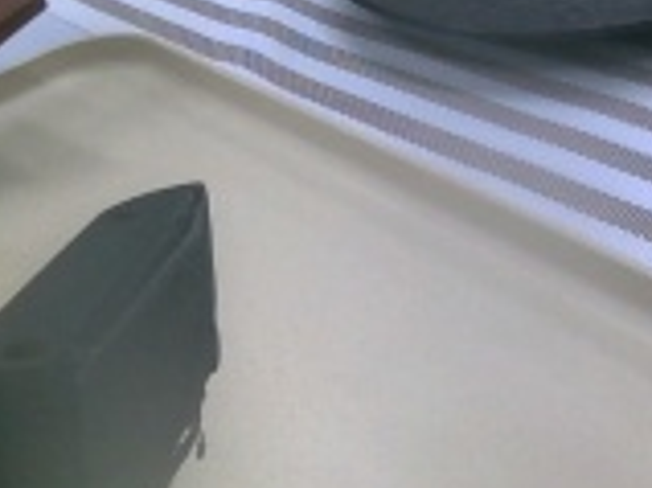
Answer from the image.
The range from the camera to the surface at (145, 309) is 7.7 cm.
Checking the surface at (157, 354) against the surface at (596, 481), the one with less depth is the surface at (157, 354).
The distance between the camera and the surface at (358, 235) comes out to 25.1 cm.
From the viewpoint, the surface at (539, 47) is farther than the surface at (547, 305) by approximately 10.3 cm.
